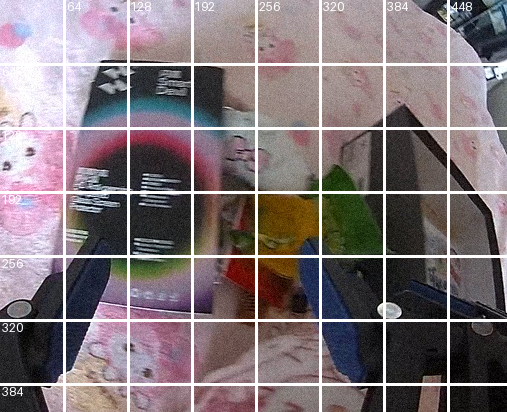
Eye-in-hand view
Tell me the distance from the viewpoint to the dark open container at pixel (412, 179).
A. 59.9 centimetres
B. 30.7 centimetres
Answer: B
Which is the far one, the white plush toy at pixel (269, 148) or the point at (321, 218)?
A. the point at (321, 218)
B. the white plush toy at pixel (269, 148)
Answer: A
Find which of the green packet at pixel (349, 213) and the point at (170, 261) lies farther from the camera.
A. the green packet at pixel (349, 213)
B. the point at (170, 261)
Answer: A
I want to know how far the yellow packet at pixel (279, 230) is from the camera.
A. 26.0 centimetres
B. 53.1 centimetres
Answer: A
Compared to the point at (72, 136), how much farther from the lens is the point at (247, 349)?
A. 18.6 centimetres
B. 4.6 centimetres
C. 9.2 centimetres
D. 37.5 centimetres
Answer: B
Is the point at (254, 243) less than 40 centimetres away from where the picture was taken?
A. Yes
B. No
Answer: A
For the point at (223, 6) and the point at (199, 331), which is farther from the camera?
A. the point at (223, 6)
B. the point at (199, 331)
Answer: A
